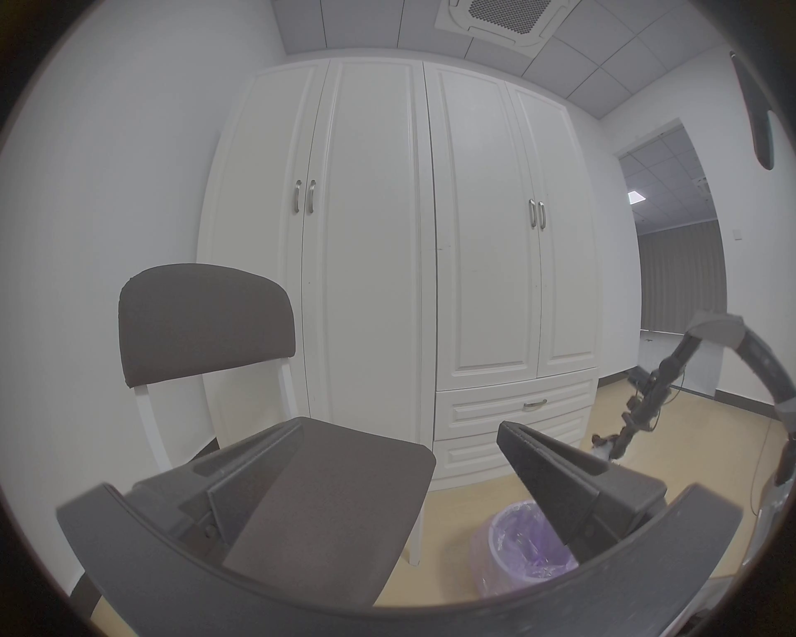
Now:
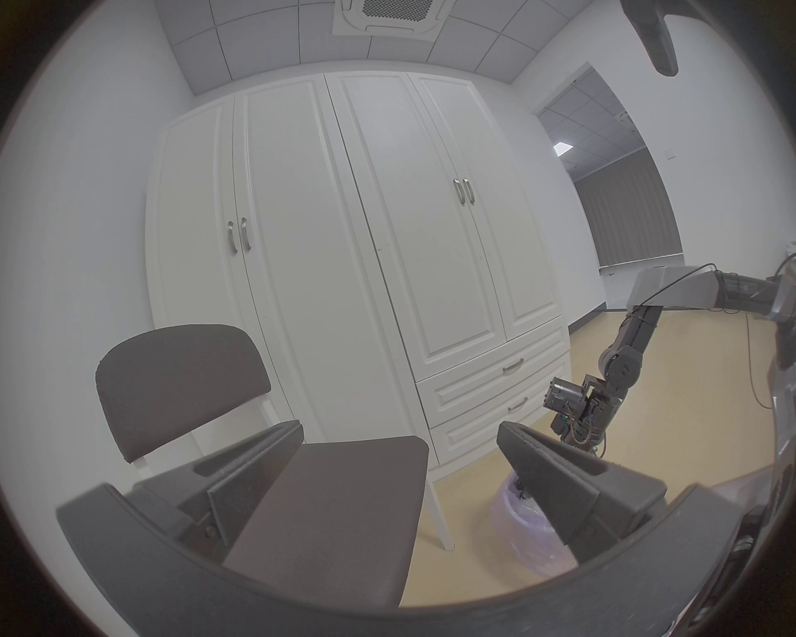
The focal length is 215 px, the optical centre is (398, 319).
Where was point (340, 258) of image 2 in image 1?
[399, 247]
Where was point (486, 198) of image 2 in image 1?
[556, 228]
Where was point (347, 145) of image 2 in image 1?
[433, 137]
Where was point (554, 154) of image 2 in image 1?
[627, 201]
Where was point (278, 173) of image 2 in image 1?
[358, 146]
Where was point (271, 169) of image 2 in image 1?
[352, 140]
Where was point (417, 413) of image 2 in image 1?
[427, 422]
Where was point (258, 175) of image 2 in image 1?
[338, 143]
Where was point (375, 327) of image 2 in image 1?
[414, 325]
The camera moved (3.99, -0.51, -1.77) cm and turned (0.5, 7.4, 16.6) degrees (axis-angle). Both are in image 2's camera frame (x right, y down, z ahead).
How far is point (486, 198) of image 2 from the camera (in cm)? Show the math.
In image 1: (556, 228)
Lens distortion: too large to triangulate
Estimated depth ≈ 76.0 cm
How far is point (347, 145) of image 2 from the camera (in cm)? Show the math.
In image 1: (433, 137)
Lens distortion: too large to triangulate
Estimated depth ≈ 62.1 cm
